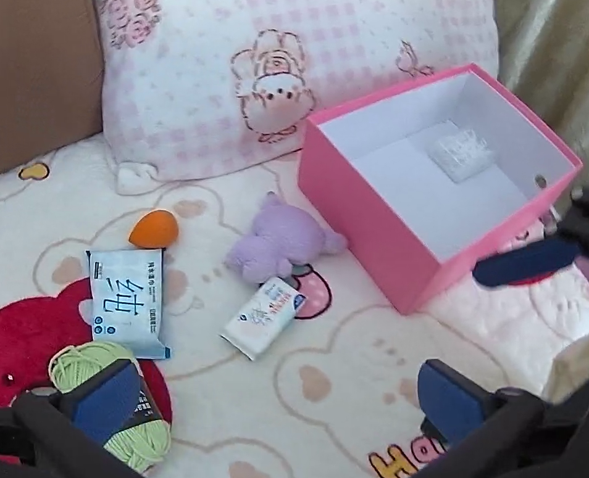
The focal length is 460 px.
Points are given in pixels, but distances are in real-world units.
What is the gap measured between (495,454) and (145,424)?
0.31 m

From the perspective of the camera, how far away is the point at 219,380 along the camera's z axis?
0.41 metres

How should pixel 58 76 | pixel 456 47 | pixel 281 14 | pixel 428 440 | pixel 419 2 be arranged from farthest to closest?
pixel 456 47 > pixel 419 2 > pixel 281 14 > pixel 58 76 > pixel 428 440

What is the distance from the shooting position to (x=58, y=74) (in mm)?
449

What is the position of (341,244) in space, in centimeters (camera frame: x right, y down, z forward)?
(4.9, 0.5, 48.2)

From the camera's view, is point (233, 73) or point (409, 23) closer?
point (233, 73)

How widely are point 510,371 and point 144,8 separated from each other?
0.55 m

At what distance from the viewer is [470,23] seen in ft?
2.05

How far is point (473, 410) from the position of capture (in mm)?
102

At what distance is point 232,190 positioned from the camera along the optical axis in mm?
528

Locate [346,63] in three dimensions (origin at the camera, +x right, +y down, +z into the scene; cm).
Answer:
(6.7, -22.4, 55.7)

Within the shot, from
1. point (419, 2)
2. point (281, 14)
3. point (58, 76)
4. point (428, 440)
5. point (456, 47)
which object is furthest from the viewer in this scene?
point (456, 47)

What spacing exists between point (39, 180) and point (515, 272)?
19.95 inches

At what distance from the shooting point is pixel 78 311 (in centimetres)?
42.1

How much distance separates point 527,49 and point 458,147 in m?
0.43

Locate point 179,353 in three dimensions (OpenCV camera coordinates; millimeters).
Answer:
(-108, 108, 418)

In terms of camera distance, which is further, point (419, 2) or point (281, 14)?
point (419, 2)

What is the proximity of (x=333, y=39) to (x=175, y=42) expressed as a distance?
199mm

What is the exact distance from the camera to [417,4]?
57.2 centimetres

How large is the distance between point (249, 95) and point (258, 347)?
280 millimetres

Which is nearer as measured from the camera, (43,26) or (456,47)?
(43,26)

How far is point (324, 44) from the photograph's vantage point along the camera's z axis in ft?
1.77

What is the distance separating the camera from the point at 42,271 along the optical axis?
435mm
